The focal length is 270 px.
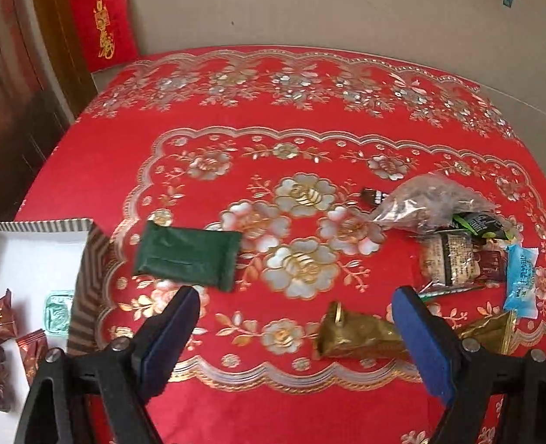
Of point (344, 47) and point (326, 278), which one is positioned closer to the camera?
point (326, 278)

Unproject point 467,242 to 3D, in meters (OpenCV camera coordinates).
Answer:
(0.171, 0.019, 0.191)

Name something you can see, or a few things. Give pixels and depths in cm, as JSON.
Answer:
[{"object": "striped tray", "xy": [85, 261], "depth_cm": 18.2}]

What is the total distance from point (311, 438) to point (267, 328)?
9.4cm

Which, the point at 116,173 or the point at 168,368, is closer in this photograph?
the point at 168,368

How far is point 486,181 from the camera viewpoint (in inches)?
10.76

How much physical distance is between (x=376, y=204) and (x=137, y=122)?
0.333 metres

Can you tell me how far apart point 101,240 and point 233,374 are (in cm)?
16.4

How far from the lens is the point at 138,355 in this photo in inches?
2.65

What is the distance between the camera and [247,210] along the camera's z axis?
0.247 meters

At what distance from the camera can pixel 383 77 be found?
1.332ft

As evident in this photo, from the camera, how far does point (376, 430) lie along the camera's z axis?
0.142 metres

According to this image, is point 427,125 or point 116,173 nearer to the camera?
point 116,173

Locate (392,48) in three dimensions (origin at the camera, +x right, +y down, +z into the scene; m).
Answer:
(0.252, -0.381, 0.451)

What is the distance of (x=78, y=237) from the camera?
8.49 inches

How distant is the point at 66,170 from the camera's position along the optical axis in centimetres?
28.7

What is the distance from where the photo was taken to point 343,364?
174 mm

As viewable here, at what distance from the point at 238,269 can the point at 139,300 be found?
0.091m
